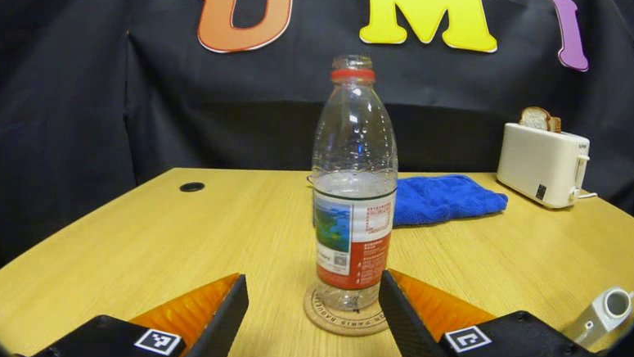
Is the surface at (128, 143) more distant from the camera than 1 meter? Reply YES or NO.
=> NO
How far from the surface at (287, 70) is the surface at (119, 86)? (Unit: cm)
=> ~51.7 centimeters
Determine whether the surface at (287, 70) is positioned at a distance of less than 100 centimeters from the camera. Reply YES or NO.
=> YES
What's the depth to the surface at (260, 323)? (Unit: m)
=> ~0.180 meters
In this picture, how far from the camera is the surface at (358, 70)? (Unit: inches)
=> ~6.1 inches
